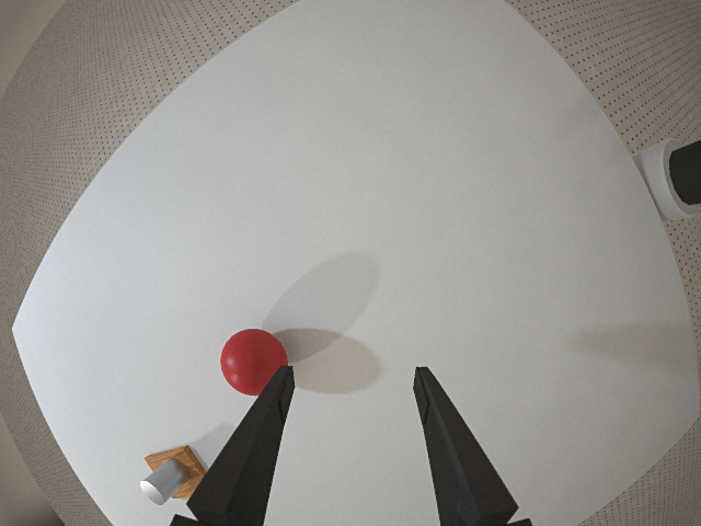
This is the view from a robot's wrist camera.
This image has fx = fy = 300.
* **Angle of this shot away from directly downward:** 9 degrees
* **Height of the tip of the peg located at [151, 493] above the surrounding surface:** 6 centimeters
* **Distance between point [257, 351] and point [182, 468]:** 23 centimeters
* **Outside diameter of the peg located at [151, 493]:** 4 centimeters
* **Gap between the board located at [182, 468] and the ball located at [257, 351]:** 15 centimeters
